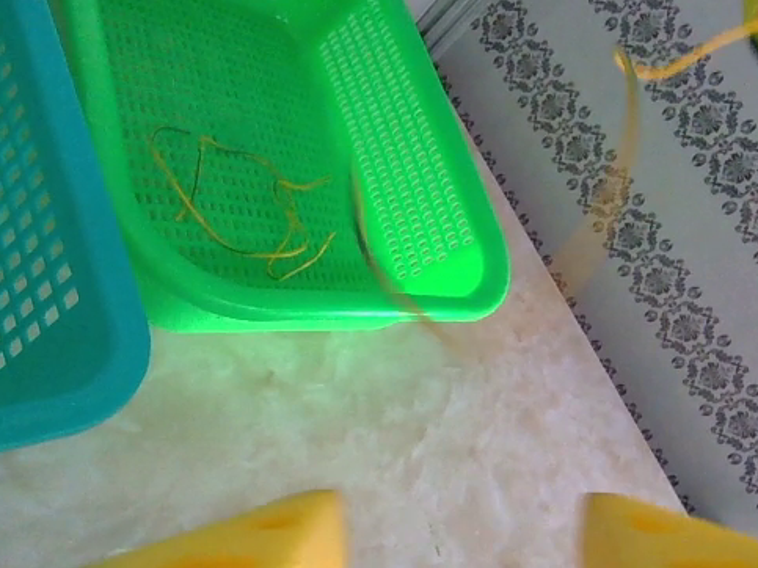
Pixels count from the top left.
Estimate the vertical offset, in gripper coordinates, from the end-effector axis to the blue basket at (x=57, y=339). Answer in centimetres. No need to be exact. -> Move the gripper 4cm down.
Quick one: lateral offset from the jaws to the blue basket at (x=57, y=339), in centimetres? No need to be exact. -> About 15cm to the left, I think.
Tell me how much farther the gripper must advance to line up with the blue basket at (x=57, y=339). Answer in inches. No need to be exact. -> Still 5in.
